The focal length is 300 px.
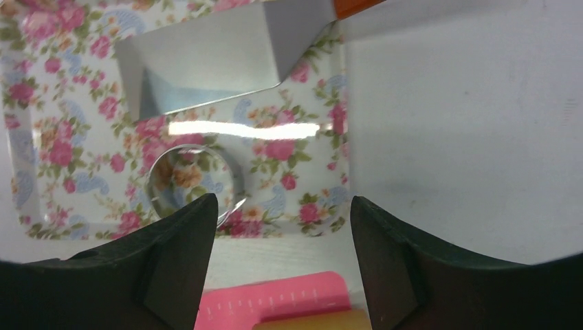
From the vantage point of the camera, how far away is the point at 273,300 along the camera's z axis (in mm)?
259

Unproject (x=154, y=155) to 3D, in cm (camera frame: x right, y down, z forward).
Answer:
(-11.8, -0.8, 26.0)

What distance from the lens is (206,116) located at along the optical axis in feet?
0.83

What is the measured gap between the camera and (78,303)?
0.05 metres

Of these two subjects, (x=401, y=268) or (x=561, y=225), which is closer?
(x=401, y=268)

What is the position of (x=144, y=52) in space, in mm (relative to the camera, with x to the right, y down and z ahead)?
(-125, -96, 254)

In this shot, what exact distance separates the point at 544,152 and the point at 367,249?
207 mm

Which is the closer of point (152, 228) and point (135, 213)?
point (152, 228)

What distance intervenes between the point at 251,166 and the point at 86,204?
0.16 metres

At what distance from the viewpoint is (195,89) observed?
0.25 m

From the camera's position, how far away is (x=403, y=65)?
235 millimetres

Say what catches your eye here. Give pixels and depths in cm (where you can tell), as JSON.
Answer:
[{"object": "scraper", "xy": [214, 56], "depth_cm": 24.8}, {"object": "flowered tray", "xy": [69, 137], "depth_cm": 26.9}, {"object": "metal ring cutter", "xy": [236, 186]}]

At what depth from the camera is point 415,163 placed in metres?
0.24

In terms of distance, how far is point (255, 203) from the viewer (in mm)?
254

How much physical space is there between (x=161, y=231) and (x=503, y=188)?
9.86 inches

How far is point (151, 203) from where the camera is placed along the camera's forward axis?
0.795ft

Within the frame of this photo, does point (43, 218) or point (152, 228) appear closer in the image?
point (152, 228)

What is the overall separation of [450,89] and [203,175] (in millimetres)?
213
